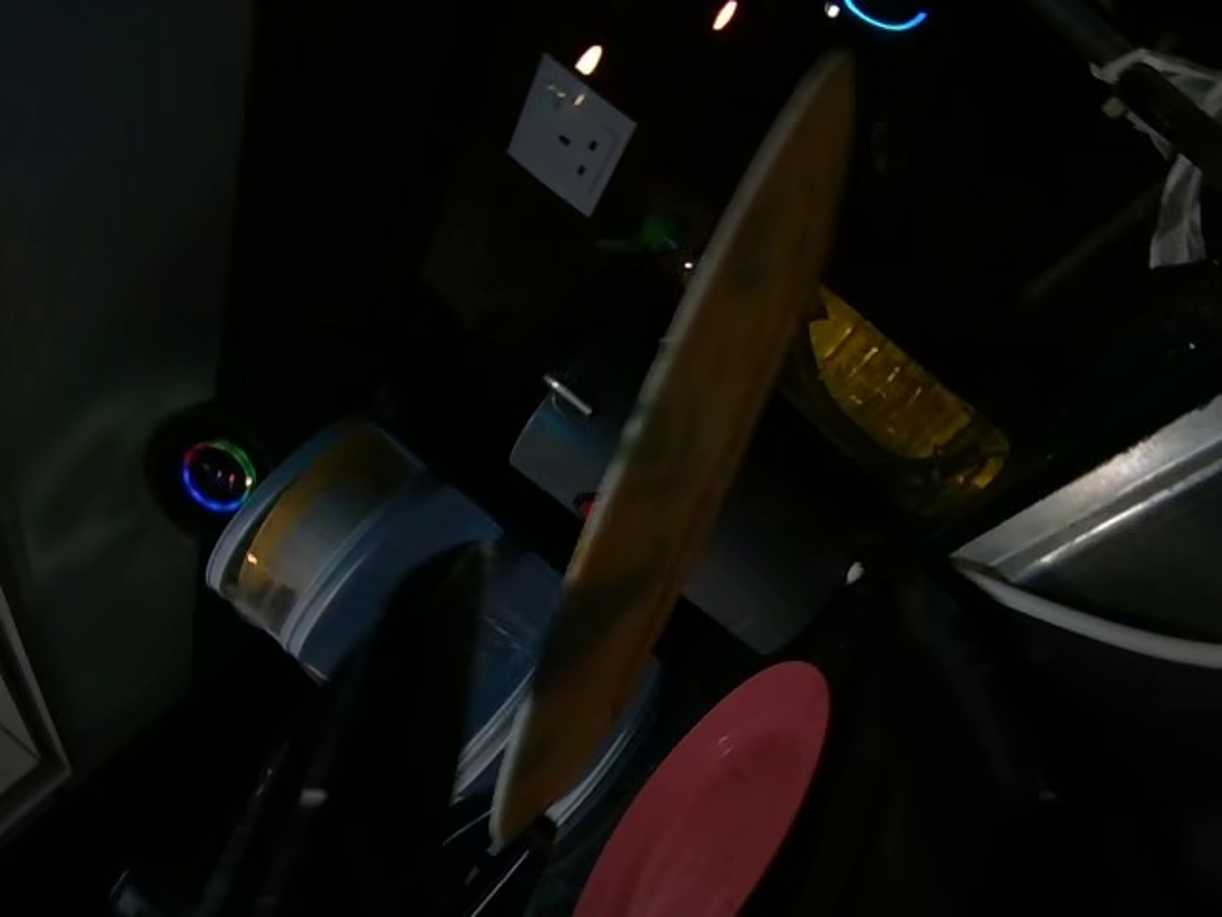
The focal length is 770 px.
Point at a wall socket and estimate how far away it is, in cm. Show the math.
Pixel: (569, 138)
Opposite edges: (526, 105), (612, 169)
Apparent size = sqrt((612 - 526)^2 + (169 - 105)^2) = 107 px
Physical size ≈ 7.9 cm
Depth = focal length * physical size / apparent size = 770 * 7.9 / 107 = 56.9 cm
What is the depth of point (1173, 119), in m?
0.304
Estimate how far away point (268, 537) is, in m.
0.669
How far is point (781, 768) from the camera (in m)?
0.415
